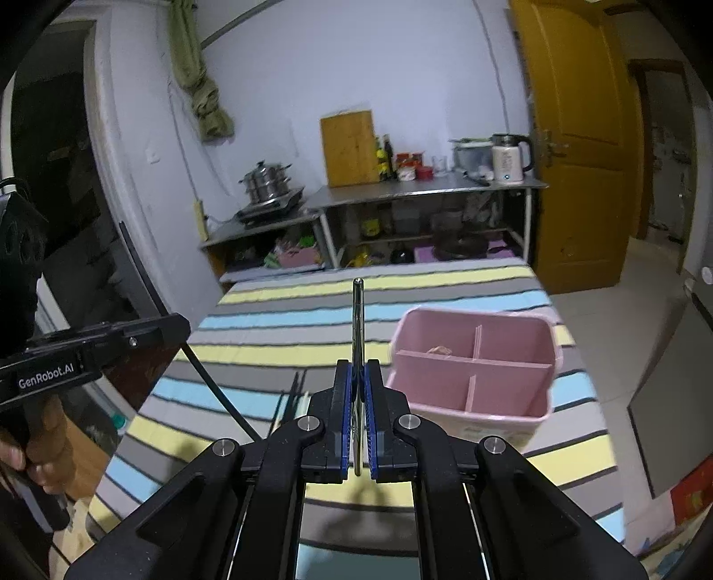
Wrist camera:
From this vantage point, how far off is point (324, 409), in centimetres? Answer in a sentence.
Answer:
Point (324, 409) lies at roughly 8.6 centimetres from the camera.
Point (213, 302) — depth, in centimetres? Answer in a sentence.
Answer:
Point (213, 302) is at a depth of 150.0 centimetres.
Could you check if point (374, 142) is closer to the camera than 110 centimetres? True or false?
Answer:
False
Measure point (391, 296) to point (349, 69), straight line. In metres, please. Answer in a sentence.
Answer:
The 3D distance between point (391, 296) and point (349, 69) comes to 1.456 metres.
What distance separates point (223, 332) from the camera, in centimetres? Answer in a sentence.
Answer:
The depth of point (223, 332) is 55.3 centimetres.
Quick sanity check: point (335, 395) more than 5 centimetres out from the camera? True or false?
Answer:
True
